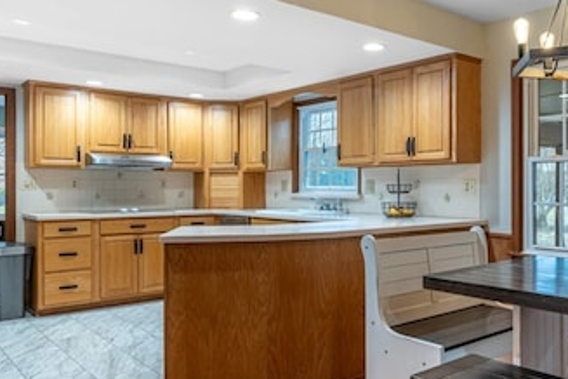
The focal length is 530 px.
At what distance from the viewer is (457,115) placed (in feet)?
12.5

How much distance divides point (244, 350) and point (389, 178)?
7.50 feet

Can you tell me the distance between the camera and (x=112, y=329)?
4.69 metres

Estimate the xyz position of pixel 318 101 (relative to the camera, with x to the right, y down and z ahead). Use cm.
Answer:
(41, -94, 575)

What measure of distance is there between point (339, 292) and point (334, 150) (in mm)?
2536

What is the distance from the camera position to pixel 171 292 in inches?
120

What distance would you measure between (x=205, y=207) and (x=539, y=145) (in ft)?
13.1

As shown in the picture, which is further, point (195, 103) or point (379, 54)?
point (195, 103)

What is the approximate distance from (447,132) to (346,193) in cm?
158

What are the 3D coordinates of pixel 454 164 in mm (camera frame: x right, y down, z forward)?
(1377, -203, 4088)

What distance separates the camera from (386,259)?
2.63 meters

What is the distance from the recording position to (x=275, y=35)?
3.64 meters

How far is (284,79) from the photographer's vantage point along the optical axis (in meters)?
5.16

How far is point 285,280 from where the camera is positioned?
311 cm

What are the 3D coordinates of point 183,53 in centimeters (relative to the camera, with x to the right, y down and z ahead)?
(-82, -117, 484)

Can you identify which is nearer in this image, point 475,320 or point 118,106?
point 475,320

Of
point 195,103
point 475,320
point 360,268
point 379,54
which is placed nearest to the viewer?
point 475,320

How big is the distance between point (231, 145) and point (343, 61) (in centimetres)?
255

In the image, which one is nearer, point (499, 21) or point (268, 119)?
point (499, 21)

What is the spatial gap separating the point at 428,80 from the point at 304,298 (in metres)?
1.99

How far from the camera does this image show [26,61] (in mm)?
4944

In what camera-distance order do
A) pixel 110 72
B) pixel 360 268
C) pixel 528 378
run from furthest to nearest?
pixel 110 72 > pixel 360 268 > pixel 528 378

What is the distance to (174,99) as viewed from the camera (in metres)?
6.28
